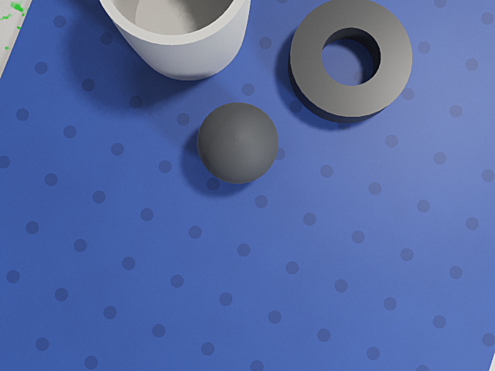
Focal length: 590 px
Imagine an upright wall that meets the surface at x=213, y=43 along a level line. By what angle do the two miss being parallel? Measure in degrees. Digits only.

1

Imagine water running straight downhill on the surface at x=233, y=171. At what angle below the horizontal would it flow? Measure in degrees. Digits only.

53

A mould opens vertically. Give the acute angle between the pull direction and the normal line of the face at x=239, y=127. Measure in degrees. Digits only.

11

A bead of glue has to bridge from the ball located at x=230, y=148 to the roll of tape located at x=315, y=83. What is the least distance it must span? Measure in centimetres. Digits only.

2.3

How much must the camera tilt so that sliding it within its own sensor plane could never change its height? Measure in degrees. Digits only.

4

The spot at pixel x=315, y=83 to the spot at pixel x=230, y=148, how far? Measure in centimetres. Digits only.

6.3

